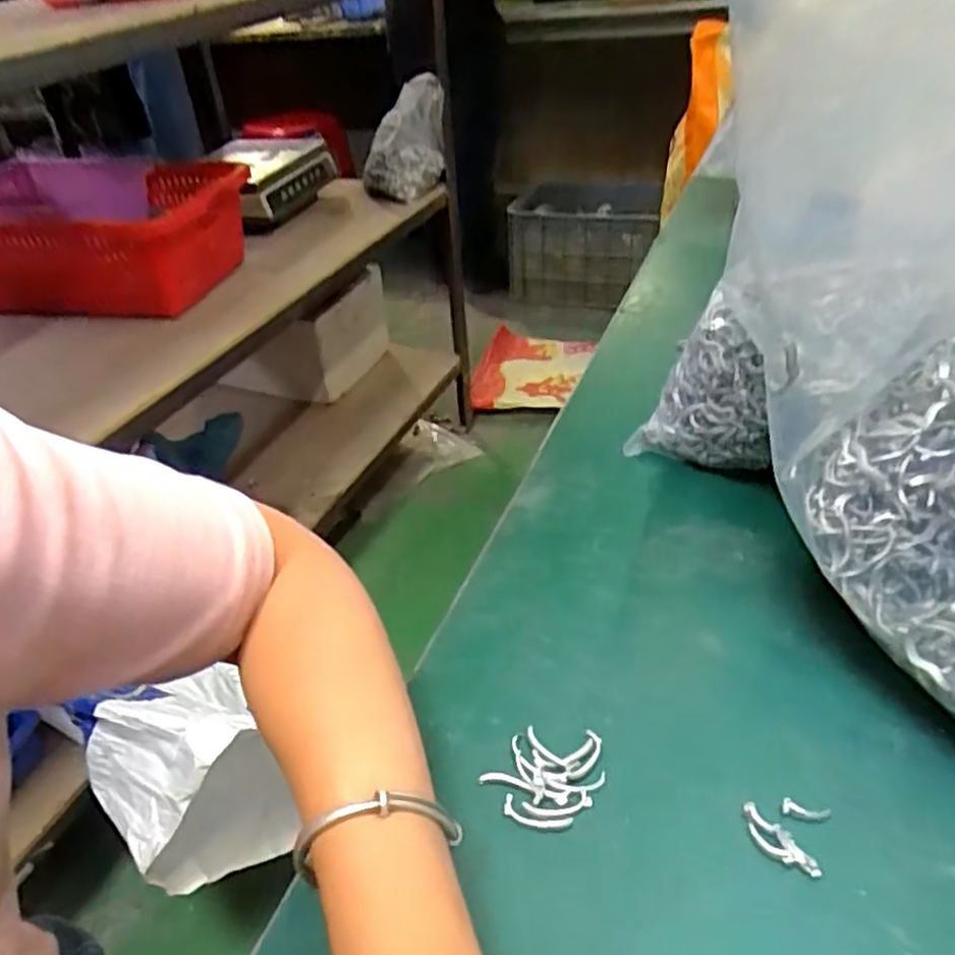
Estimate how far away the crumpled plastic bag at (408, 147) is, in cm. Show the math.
Edges: (433, 73), (394, 202)
True span ~ 26.3 cm
Span in pixels = sqrt((433 - 394)**2 + (202 - 73)**2) = 135 px
Focal length ~ 730 px
Depth = focal length * true span / span in pixels = 730 * 26.3 / 135 = 142.2 cm
